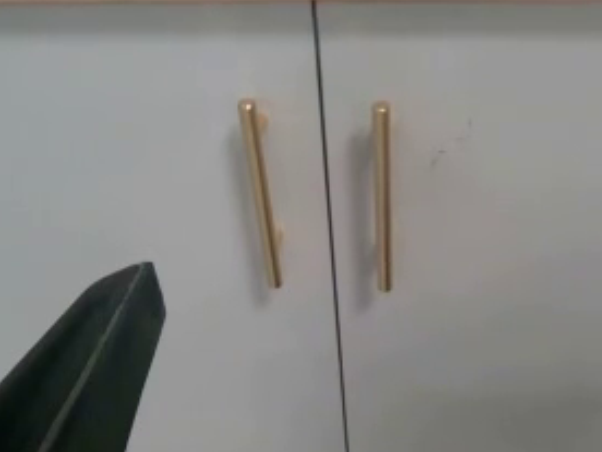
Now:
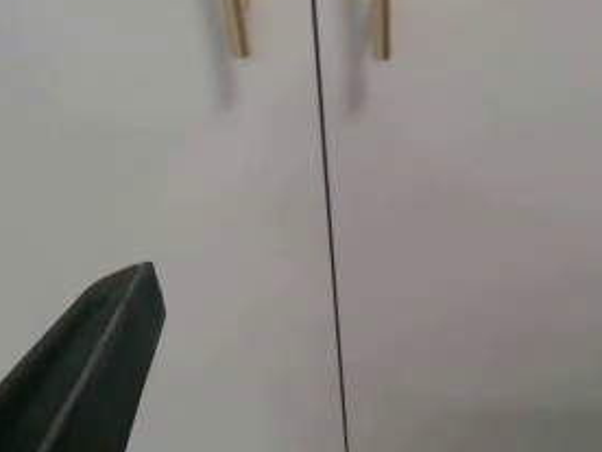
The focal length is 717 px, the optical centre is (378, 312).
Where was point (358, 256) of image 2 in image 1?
[365, 402]
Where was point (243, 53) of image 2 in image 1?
[276, 283]
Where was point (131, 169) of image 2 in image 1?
[181, 343]
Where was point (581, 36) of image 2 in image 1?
[543, 261]
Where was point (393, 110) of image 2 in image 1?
[394, 307]
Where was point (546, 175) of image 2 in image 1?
[518, 349]
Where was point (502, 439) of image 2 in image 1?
out of view
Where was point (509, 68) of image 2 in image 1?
[486, 282]
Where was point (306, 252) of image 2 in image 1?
[322, 399]
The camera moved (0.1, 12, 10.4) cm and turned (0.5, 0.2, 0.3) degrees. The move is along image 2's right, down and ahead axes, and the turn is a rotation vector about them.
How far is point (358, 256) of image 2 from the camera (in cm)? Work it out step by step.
Same point in image 1: (365, 402)
Lens distortion: small
Corrected for the turn = (365, 402) rotated by (-0.5, -0.2, -0.3) degrees = (363, 408)
Parallax in y = 408 - 256 = 152 px
Pixels from centre = 408 - 312 = 96 px
Depth = (focal length * move down - pixels from centre * move ahead) / parallax = (717 * 12 - 96 * 10.4) / 152 = (8604 - 998.4) / 152 = 7605.6 / 152 = 50.0 cm
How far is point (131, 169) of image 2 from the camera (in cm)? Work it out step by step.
Same point in image 1: (181, 343)
Lens distortion: small
Corrected for the turn = (181, 343) rotated by (-0.5, -0.2, -0.3) degrees = (178, 350)
Parallax in y = 350 - 169 = 181 px
Pixels from centre = 350 - 312 = 38 px
Depth = (focal length * move down - pixels from centre * move ahead) / parallax = (717 * 12 - 38 * 10.4) / 181 = (8604 - 395.2) / 181 = 8208.8 / 181 = 45.4 cm
